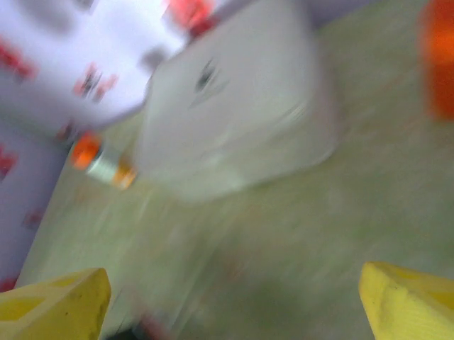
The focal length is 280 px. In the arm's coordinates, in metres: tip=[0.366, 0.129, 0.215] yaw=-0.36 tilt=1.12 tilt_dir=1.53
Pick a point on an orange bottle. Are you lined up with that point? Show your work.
Orange bottle: at (437, 37)
Where the gripper would land if it went straight down: (366, 322)
Offset right in the picture ~ 0.117 m
Offset up in the picture ~ 0.168 m
Picture right, in the arm's axes = (cos(yaw), sin(yaw)) = (cos(-0.36), sin(-0.36)) = (0.936, -0.352)
Picture up, in the arm's axes = (-sin(yaw), cos(yaw)) = (0.352, 0.936)
Move = offset right * picture right + offset up * picture up = 0.117 * (0.936, -0.352) + 0.168 * (0.352, 0.936) = (0.169, 0.116) m
New position = tip + move = (0.366, 0.129) + (0.169, 0.116) = (0.535, 0.245) m
Length of the move = sqrt(0.169**2 + 0.116**2) = 0.205 m
Lined up (within 0.02 m)? 0.205 >= 0.02, so no
